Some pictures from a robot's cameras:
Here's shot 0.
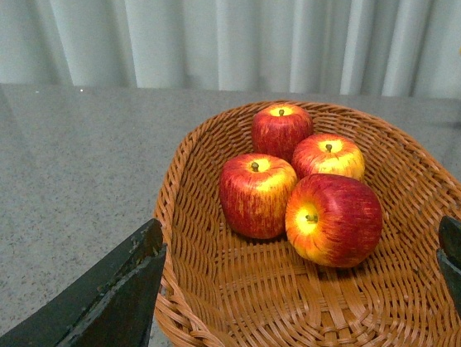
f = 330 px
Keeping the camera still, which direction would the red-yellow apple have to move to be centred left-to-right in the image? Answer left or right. left
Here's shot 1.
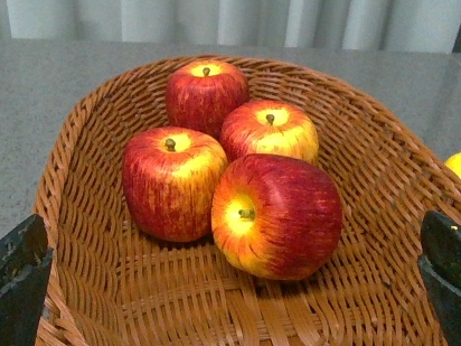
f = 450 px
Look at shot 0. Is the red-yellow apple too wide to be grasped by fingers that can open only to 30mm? Yes
